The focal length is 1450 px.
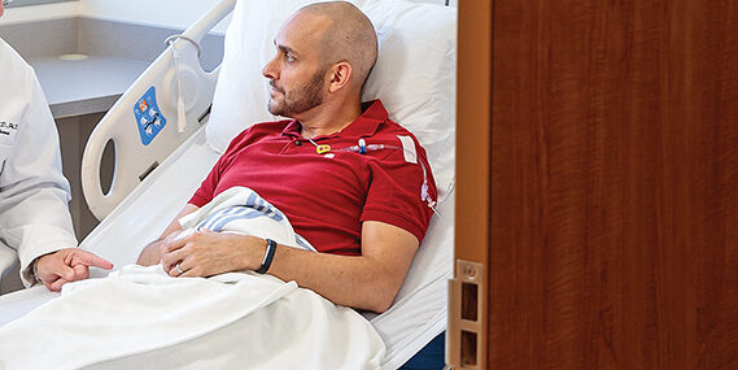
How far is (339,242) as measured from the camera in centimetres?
272

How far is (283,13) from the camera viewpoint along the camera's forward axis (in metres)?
3.07

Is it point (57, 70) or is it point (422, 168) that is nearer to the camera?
point (422, 168)

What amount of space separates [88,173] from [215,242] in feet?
1.73

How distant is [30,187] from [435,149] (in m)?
0.84

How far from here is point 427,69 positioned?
2.93 m

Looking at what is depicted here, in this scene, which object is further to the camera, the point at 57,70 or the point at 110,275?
the point at 57,70

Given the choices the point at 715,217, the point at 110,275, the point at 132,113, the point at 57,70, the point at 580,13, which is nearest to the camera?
the point at 580,13

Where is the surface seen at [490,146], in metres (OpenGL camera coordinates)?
(0.10, 0.03, -1.20)

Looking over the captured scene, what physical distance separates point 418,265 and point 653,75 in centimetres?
136

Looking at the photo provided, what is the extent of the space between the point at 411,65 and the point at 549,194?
169cm

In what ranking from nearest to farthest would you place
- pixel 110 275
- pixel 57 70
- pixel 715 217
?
pixel 715 217, pixel 110 275, pixel 57 70

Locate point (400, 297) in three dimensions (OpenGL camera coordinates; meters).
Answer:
(0.06, -0.20, -2.64)

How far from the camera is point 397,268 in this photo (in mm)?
2609

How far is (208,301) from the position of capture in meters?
2.41

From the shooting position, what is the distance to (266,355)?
94.5 inches

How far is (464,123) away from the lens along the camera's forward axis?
121 cm

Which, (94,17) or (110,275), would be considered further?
(94,17)

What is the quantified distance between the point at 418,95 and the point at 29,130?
2.65 ft

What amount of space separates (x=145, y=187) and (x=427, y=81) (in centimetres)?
65

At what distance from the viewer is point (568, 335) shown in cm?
132

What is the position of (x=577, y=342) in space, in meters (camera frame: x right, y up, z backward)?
(0.19, -0.14, -1.34)

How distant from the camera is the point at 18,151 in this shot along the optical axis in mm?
2953
